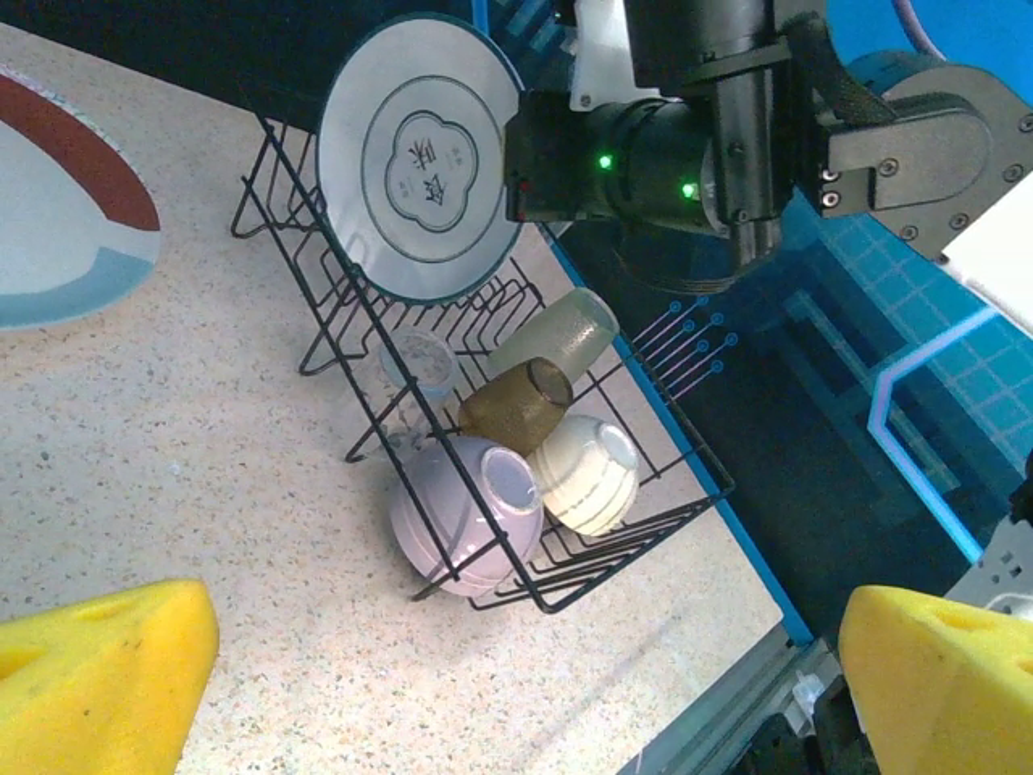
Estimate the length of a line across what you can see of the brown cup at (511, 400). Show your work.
Actual span ~ 6.2 cm
Edges: (492, 381), (546, 435)
Span in pixels = sqrt((546 - 492)**2 + (435 - 381)**2) = 76 px
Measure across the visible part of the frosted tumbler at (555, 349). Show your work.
Actual span ~ 6.9 cm
Edges: (530, 320), (579, 377)
Span in pixels = sqrt((579 - 530)**2 + (377 - 320)**2) = 75 px
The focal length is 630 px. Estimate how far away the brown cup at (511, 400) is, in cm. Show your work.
Depth = focal length * actual span / span in pixels = 630 * 6.2 / 76 = 51.4 cm
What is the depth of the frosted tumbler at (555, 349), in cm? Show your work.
Depth = focal length * actual span / span in pixels = 630 * 6.9 / 75 = 58.0 cm
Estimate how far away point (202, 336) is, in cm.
44.3
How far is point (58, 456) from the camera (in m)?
0.333
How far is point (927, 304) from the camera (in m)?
0.731
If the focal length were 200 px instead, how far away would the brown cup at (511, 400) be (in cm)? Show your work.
Depth = focal length * actual span / span in pixels = 200 * 6.2 / 76 = 16.3 cm
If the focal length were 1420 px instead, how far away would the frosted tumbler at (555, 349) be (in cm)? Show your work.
Depth = focal length * actual span / span in pixels = 1420 * 6.9 / 75 = 130.6 cm
